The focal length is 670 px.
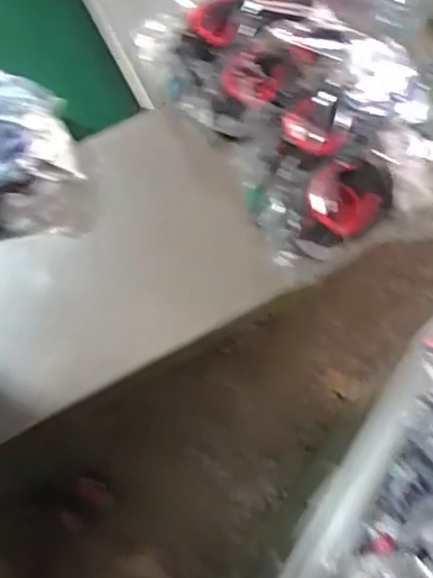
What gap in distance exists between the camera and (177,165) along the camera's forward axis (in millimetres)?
709

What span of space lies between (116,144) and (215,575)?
0.920m

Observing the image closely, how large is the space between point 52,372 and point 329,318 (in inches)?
34.88

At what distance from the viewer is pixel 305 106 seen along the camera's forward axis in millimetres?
670

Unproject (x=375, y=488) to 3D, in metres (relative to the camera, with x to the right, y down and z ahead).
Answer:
(0.160, 0.198, 0.730)

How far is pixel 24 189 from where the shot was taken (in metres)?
0.653

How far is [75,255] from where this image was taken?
2.288ft

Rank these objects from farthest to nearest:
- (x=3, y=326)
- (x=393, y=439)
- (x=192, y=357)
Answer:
(x=192, y=357), (x=393, y=439), (x=3, y=326)

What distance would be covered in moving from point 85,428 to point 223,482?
11.21 inches

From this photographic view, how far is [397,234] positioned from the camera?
0.679 metres

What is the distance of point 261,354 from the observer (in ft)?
4.645

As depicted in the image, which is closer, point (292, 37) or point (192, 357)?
point (292, 37)

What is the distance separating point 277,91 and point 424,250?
0.822m

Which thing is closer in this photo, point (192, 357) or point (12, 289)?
point (12, 289)

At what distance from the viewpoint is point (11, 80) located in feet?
2.258

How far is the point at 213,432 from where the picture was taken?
137.3cm

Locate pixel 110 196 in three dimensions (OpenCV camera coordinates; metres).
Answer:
(-0.113, -0.099, 0.709)

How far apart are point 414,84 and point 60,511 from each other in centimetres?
95.9

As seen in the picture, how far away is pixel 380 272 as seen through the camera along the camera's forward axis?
1.515 meters

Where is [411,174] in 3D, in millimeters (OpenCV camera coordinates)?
(188, -112, 650)

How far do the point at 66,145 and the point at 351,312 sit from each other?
918 millimetres

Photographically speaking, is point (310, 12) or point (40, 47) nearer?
point (310, 12)

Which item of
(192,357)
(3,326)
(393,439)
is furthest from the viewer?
(192,357)
